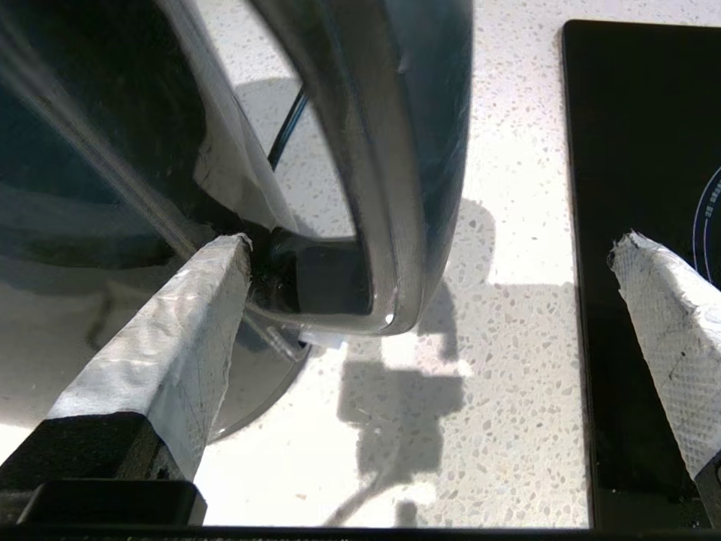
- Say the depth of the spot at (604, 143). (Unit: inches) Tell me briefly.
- In camera coordinates, the spot at (604, 143) has a depth of 11.1 inches.
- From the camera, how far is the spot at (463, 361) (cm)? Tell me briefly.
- From where the picture was taken, the spot at (463, 361) is about 24.2 centimetres away.
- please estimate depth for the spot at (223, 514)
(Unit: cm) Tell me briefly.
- The spot at (223, 514) appears at a camera distance of 21.9 centimetres.
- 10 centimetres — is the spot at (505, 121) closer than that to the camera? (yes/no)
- No
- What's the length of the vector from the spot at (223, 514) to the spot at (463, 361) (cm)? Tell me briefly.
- The straight-line distance between the spot at (223, 514) and the spot at (463, 361) is 13.1 centimetres.
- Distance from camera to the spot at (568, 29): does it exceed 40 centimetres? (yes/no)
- No
